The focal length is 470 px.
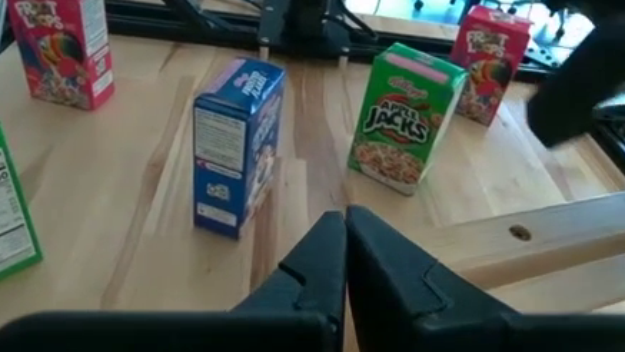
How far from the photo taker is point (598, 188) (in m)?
0.500

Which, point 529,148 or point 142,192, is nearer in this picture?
point 142,192

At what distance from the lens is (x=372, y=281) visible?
3.10 inches

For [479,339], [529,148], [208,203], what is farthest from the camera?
[529,148]

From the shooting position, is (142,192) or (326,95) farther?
(326,95)

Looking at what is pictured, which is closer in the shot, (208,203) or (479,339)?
(479,339)

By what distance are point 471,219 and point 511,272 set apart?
280mm

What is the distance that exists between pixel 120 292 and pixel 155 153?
152 millimetres

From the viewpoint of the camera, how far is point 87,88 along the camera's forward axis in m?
0.450

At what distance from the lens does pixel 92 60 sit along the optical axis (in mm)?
438

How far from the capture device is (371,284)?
0.079 m

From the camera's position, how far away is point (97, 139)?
0.437m

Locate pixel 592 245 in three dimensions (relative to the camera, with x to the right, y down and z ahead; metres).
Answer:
(0.108, 0.027, 0.183)

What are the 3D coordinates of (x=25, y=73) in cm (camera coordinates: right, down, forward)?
(-28.9, -10.3, 45.2)

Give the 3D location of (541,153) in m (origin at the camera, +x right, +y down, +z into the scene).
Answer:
(0.262, -0.026, 0.535)

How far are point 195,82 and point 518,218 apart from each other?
43.5 cm

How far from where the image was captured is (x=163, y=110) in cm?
48.7

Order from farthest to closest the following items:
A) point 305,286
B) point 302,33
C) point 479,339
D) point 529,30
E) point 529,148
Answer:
point 302,33 → point 529,148 → point 529,30 → point 305,286 → point 479,339

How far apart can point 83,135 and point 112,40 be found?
0.667ft

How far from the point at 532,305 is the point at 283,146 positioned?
342mm

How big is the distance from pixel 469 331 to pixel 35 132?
48.1 cm

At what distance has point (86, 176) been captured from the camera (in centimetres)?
40.0

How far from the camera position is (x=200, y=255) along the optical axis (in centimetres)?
35.7
